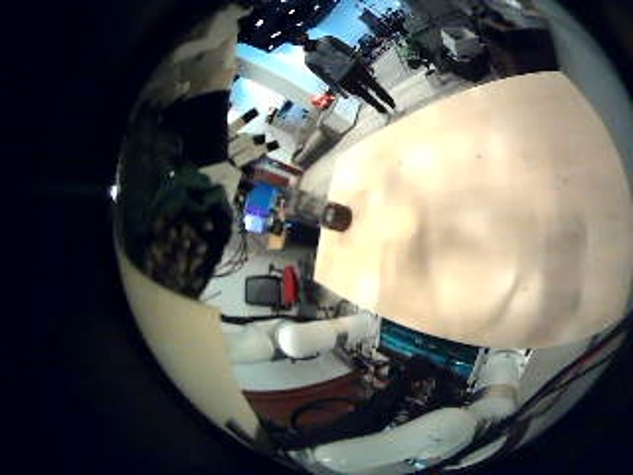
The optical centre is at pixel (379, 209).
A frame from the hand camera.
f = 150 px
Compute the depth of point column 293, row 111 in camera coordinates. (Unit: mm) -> 3269 mm or so.
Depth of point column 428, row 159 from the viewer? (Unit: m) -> Approximately 0.442 m.
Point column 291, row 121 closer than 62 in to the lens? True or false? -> false
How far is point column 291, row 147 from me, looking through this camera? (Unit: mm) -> The camera is 3727 mm from point column 291, row 147.
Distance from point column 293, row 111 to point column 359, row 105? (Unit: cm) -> My estimate is 211.3 cm.
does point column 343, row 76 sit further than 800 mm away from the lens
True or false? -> true
